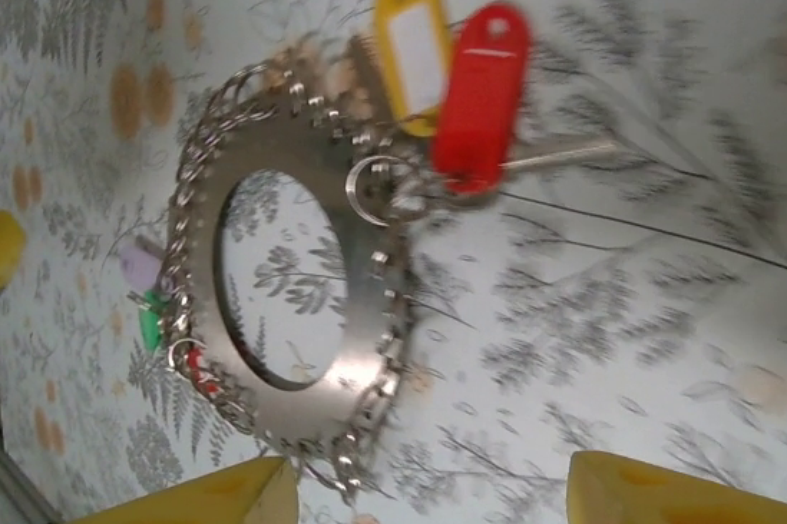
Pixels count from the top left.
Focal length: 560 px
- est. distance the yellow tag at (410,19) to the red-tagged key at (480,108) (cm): 4.0
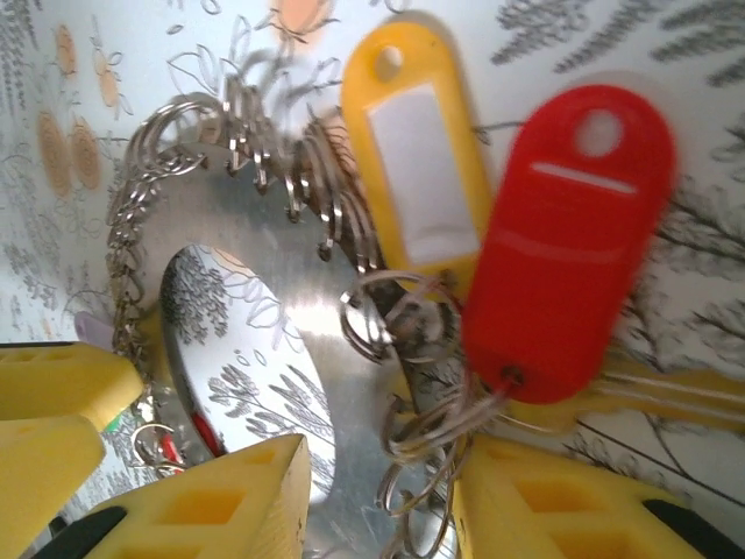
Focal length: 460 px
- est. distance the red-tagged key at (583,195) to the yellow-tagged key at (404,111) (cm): 3.5
